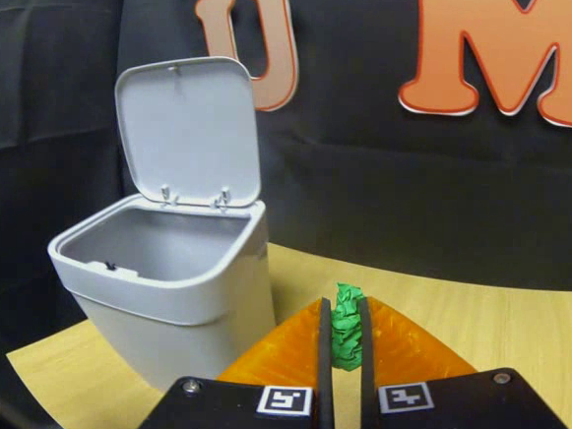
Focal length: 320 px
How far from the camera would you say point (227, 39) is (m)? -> 0.544 metres.
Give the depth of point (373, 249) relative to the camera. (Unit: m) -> 0.636 metres.
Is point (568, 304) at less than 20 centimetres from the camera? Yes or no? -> No.
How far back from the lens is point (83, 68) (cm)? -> 58.8 centimetres.
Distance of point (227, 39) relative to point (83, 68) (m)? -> 0.402 metres.
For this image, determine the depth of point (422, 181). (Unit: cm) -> 49.9 centimetres.
